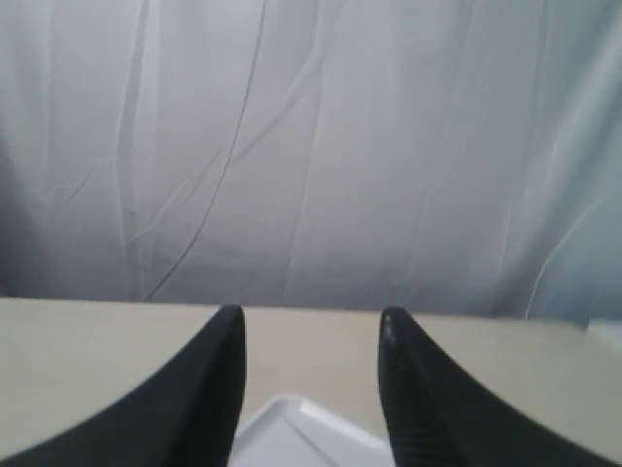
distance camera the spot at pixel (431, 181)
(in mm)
852 mm.

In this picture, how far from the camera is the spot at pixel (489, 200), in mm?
908 mm.

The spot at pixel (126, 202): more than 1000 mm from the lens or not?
No.

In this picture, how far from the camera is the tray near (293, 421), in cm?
48.7 cm.

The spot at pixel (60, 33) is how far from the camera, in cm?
62.2 cm.

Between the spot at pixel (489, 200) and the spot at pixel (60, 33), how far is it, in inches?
29.5 in.

